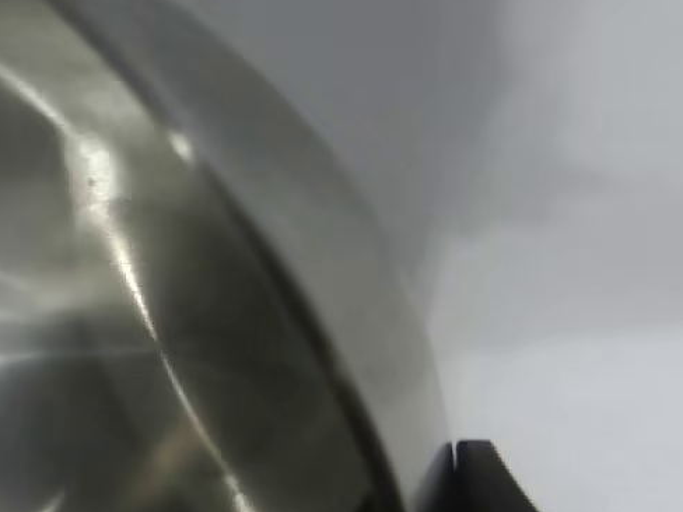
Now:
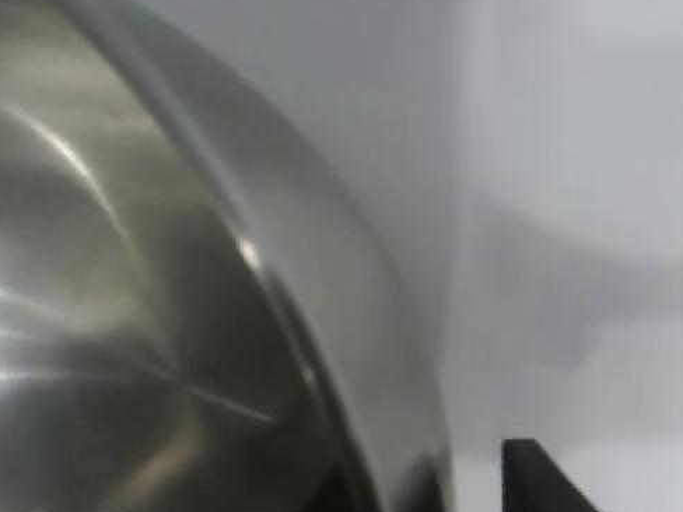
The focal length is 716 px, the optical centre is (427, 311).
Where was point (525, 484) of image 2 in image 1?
on the gripper
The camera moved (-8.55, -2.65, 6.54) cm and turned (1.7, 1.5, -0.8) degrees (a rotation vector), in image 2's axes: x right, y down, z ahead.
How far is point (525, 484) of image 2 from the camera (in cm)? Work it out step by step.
Same point in image 1: it moves with the camera, so can't triangulate
Estimated depth ≈ 10.0 cm
